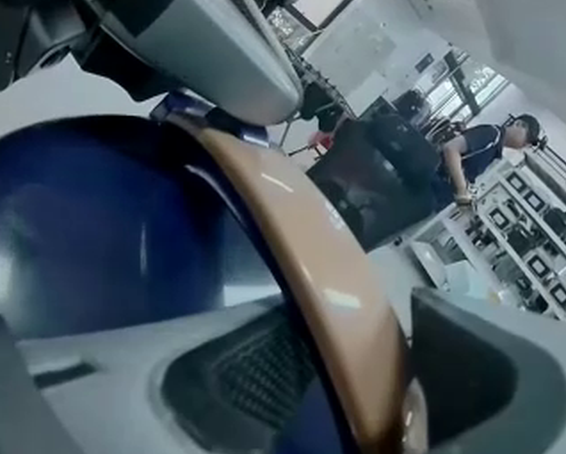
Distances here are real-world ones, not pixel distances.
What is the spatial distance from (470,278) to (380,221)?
132.9 cm

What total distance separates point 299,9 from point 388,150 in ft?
12.956

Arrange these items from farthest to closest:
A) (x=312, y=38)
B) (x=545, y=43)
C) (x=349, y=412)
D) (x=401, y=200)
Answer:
(x=312, y=38)
(x=545, y=43)
(x=401, y=200)
(x=349, y=412)

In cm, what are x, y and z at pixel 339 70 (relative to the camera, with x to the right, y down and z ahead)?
(87.6, -276.1, 417.6)

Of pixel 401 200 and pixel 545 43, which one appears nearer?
pixel 401 200

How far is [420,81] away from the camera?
14.753 ft

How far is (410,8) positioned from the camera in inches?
126.85

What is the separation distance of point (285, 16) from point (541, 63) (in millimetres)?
3804

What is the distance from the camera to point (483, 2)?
5.533ft

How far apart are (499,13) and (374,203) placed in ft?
9.832

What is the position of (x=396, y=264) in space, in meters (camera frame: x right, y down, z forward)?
(1.166, 0.437, 2.728)

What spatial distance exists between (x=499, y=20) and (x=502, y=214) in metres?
2.330

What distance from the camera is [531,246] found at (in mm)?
1974

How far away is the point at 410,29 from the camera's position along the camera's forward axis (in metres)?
3.559

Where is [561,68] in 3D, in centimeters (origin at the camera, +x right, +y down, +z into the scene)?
(278.0, -152.2, 144.3)

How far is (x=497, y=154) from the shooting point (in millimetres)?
1383

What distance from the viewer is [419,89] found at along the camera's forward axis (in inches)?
182.06

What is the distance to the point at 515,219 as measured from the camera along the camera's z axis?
6.942 ft

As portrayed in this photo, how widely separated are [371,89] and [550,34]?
11.721ft

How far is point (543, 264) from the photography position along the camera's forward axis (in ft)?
6.093

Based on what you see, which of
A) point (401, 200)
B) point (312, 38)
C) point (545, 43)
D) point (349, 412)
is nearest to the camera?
point (349, 412)

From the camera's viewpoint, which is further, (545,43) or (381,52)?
(381,52)
